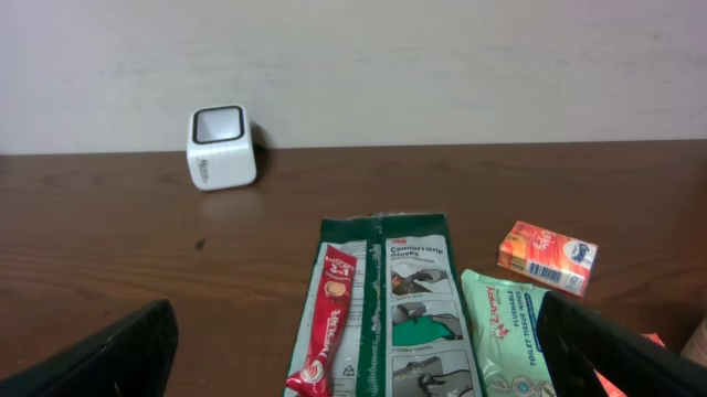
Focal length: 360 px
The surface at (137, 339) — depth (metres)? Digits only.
0.079
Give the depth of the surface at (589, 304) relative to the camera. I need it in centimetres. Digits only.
30.4
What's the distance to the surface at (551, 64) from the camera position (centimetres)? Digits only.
53.4
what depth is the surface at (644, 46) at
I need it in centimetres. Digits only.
51.5
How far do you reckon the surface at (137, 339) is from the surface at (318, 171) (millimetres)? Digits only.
473
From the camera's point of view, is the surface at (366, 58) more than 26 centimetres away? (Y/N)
Y
